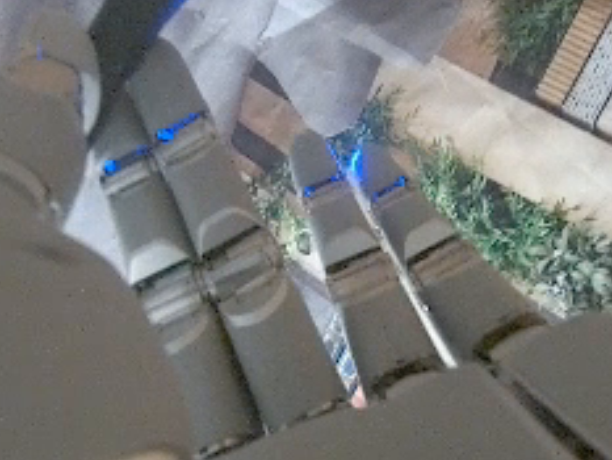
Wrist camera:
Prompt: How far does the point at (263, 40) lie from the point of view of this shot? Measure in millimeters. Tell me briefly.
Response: The distance between the lens and the point at (263, 40) is 703 millimeters.

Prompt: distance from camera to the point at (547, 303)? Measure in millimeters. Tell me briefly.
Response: The point at (547, 303) appears at a camera distance of 587 millimeters.

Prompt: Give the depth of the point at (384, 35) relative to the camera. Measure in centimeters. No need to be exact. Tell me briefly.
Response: From the lens, the point at (384, 35) is about 61 centimeters away.

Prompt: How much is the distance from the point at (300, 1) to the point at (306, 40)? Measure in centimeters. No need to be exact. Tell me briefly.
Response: The distance separating the point at (300, 1) and the point at (306, 40) is roughly 4 centimeters.

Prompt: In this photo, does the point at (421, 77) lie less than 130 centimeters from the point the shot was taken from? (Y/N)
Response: Y

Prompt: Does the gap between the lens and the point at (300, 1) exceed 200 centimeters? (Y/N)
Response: N

